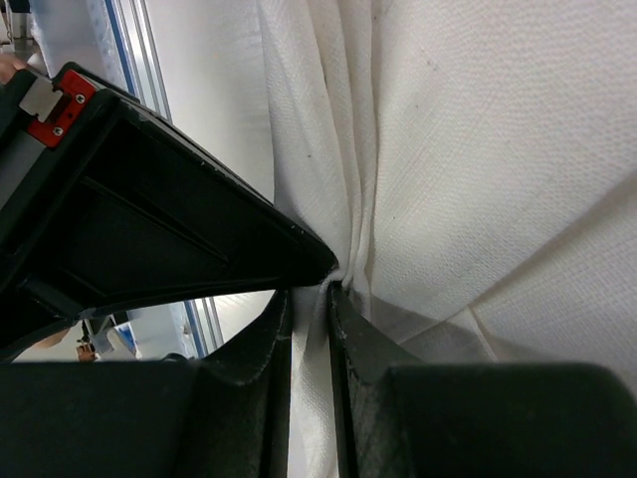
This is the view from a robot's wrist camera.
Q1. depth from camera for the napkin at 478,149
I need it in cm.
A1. around 9.4 centimeters

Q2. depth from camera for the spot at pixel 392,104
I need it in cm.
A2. around 11.3 centimeters

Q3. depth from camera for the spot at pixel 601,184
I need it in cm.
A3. around 7.4 centimeters

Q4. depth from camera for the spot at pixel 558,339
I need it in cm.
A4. around 9.0 centimeters

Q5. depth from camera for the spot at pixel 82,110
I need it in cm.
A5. around 10.3 centimeters

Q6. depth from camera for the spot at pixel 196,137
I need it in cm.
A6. around 23.0 centimeters

